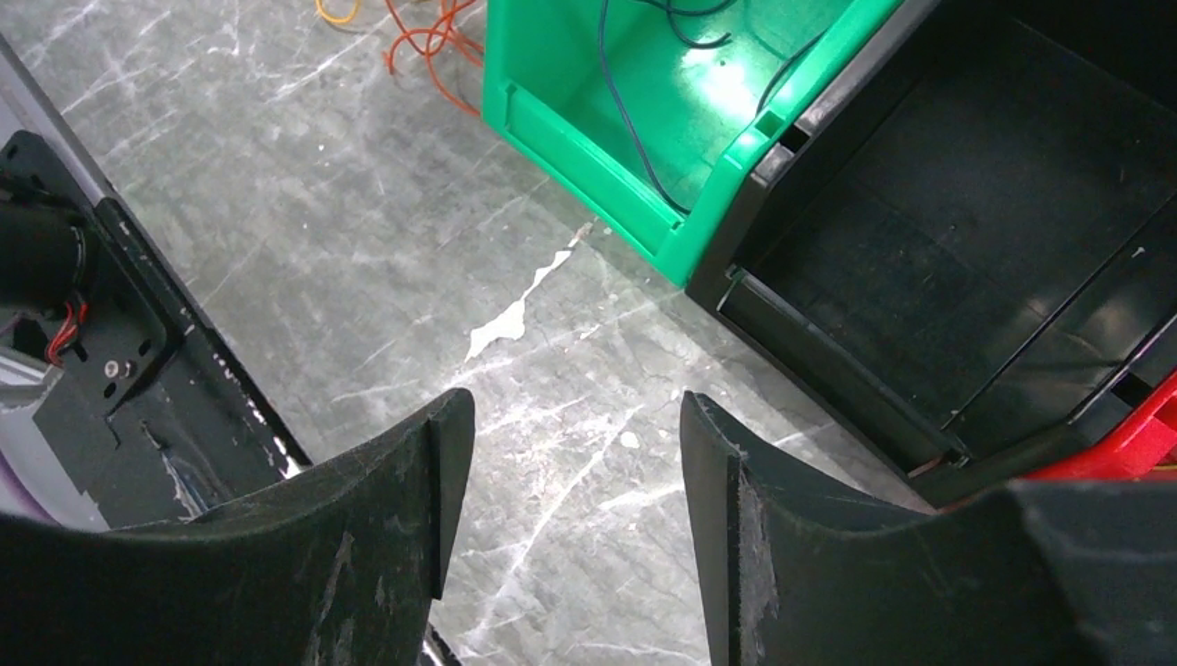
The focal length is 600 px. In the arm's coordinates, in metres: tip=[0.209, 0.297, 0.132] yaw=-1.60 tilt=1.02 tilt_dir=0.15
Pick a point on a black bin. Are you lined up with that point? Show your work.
Black bin: pixel (937, 264)
Going straight down, the gripper lands at: (664, 405)
Gap right in the image: about 0.111 m
Gap up in the image: about 0.055 m
Image right, in the arm's axes = (cos(yaw), sin(yaw)) = (cos(-1.60), sin(-1.60)) = (-0.029, -1.000)
Image up, in the arm's axes = (-sin(yaw), cos(yaw)) = (1.000, -0.029)
Move = gap right * image right + gap up * image up = 0.111 * (-0.029, -1.000) + 0.055 * (1.000, -0.029) = (0.052, -0.113) m
Goal = tip + move = (0.209, 0.297) + (0.052, -0.113) = (0.261, 0.184) m
Length of the move = sqrt(0.052^2 + (-0.113)^2) = 0.124 m
Lined up (within 0.02 m)? 0.124 >= 0.02, so no
